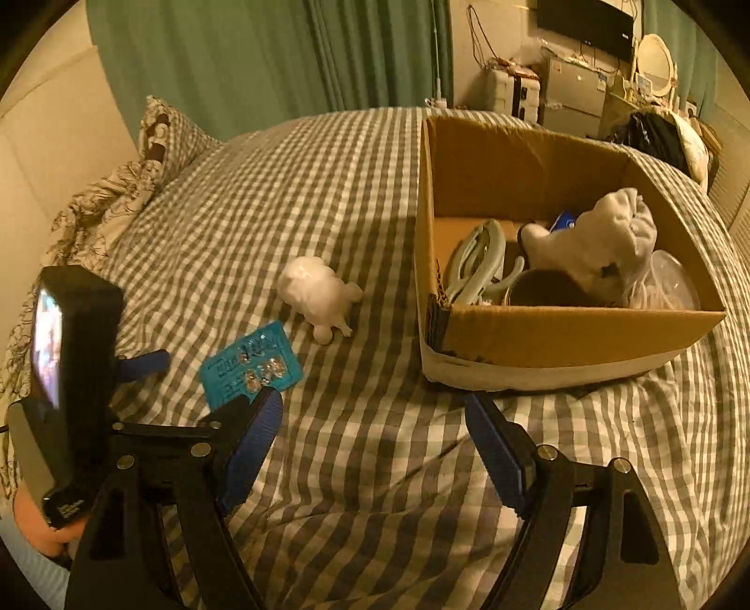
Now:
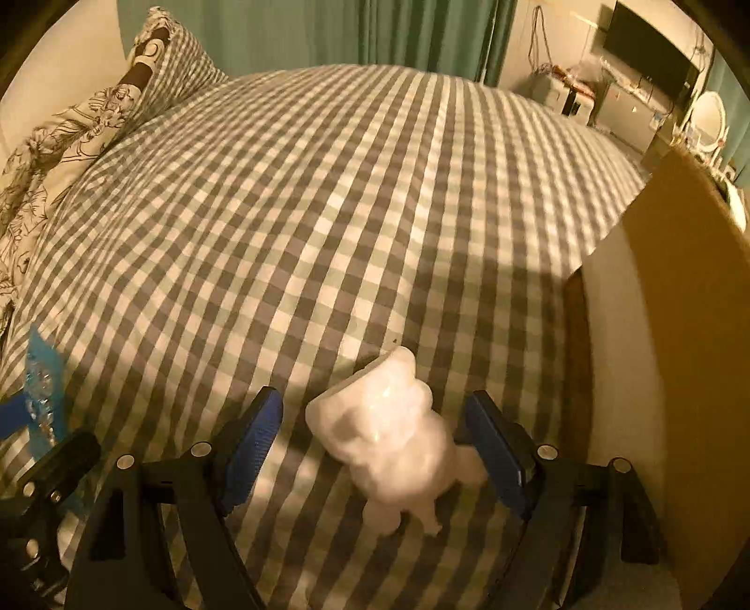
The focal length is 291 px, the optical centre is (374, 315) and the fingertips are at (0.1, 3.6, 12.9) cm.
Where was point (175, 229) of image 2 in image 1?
[213, 242]
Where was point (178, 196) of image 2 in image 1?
[211, 225]
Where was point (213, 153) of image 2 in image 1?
[225, 198]
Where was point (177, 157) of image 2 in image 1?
[203, 205]
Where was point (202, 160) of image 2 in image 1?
[220, 204]
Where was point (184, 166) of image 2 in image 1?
[209, 209]
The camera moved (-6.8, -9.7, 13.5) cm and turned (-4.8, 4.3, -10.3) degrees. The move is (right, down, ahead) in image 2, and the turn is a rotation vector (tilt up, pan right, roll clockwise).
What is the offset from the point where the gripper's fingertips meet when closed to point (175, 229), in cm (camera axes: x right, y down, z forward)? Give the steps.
Same point in image 1: (213, 242)
Lens distortion: too large to triangulate
Depth ≈ 16.0 cm
Right of the camera ≈ -13.8 cm
Down from the camera ≈ -5.9 cm
From the fingertips = (right, down, depth) - fingertips = (-13.8, -5.9, 16.0) - (0.1, 3.6, 12.9) = (-13.9, -9.5, 3.1) cm
Would closing now pinch that exact spot? no
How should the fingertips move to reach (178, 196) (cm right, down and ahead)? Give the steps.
Same point in image 1: (211, 225)
Lens distortion: too large to triangulate
Depth ≈ 17.1 cm
Right of the camera ≈ -15.0 cm
Down from the camera ≈ -9.1 cm
From the fingertips = (right, down, depth) - fingertips = (-15.0, -9.1, 17.1) - (0.1, 3.6, 12.9) = (-15.1, -12.7, 4.2) cm
Would closing now pinch that exact spot? no
